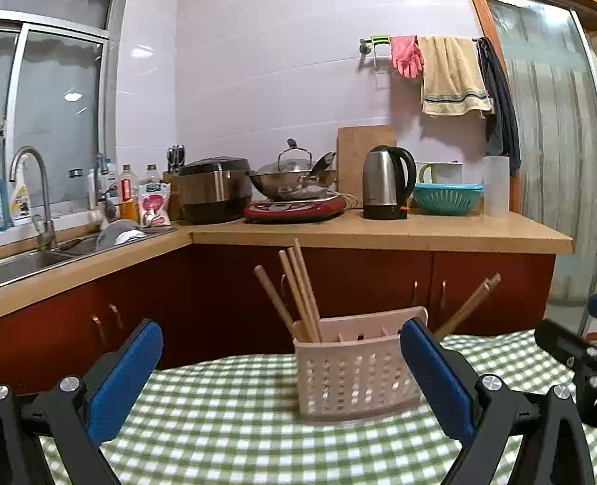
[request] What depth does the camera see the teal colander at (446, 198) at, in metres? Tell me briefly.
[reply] That's 0.868m.
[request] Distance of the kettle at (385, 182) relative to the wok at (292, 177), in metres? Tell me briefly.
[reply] 0.295m
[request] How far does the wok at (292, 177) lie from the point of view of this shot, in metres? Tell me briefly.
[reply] I'd estimate 0.918m.
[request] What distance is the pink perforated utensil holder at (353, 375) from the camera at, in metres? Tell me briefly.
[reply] Roughly 0.326m from the viewpoint.
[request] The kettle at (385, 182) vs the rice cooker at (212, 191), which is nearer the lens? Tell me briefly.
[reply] The kettle.
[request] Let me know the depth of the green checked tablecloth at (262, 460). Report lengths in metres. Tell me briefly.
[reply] About 0.288m.
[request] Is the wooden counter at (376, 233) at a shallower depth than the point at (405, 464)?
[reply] no
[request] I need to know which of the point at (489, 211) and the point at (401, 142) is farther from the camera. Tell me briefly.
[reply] The point at (401, 142) is further.
